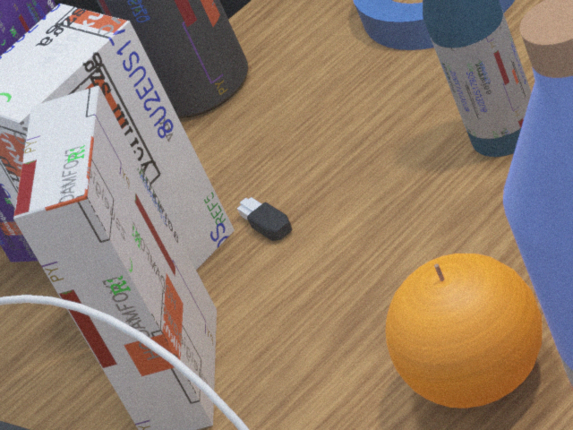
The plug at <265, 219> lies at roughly 120 centimeters from the camera.
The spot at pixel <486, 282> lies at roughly 99 centimeters from the camera.
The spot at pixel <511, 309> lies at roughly 99 centimeters from the camera.
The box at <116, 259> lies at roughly 101 centimeters from the camera.
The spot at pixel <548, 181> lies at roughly 74 centimeters from the camera.
